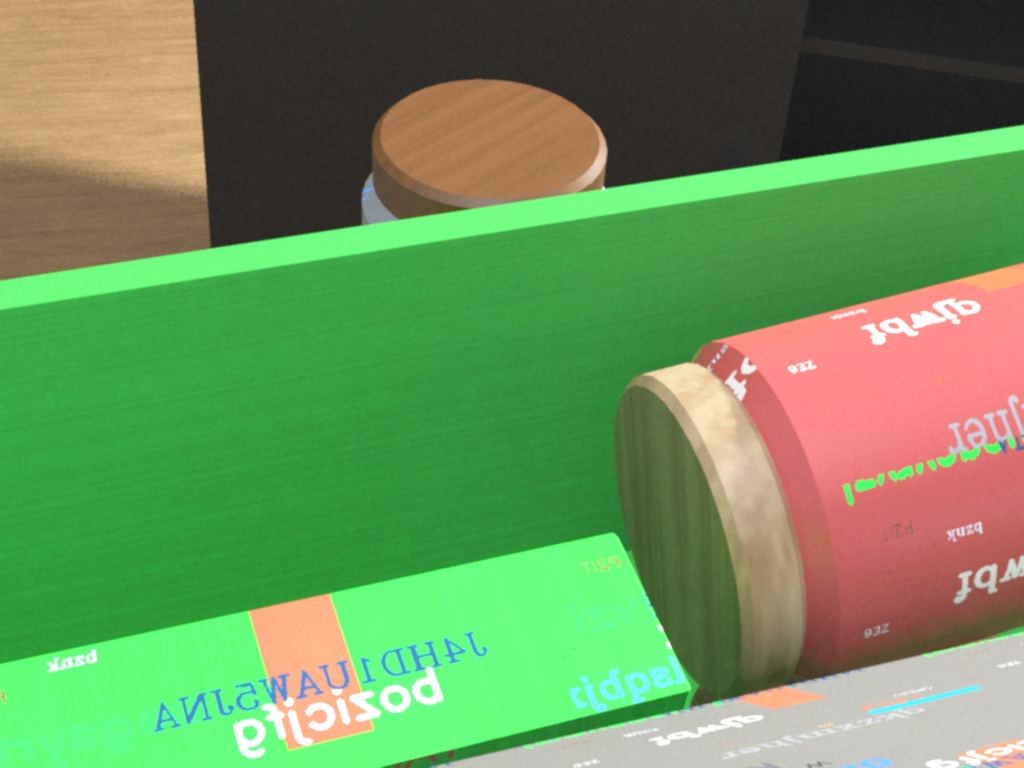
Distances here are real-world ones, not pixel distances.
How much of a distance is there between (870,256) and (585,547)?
0.14m

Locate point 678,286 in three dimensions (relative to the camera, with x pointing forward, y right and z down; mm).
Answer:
(412, 41, -24)

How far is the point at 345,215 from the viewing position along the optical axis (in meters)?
1.30

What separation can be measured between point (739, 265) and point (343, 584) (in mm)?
131

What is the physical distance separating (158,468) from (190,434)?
1.2 cm

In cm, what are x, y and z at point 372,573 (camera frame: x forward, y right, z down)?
(44.1, -3.6, 4.9)

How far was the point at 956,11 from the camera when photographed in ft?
3.91

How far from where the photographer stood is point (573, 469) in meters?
0.44

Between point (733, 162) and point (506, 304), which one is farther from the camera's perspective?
point (733, 162)

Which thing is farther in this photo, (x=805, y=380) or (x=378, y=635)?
(x=805, y=380)

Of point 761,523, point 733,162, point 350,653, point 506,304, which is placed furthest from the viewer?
point 733,162

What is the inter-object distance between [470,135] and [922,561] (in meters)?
0.16

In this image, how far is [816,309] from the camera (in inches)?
17.08

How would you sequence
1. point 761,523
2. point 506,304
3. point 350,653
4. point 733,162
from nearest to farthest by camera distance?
1. point 350,653
2. point 761,523
3. point 506,304
4. point 733,162

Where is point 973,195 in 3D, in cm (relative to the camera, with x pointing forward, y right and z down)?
(42.6, 11.6, -4.7)

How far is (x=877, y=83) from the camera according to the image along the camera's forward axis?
140.9 centimetres

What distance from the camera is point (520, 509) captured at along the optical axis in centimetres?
44.5

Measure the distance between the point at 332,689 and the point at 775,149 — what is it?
940 millimetres

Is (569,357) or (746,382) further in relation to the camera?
(569,357)

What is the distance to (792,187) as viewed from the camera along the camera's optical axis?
0.40 meters

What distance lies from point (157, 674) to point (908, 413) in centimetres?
16.1

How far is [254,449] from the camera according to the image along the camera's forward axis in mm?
400

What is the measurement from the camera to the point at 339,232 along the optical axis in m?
0.38
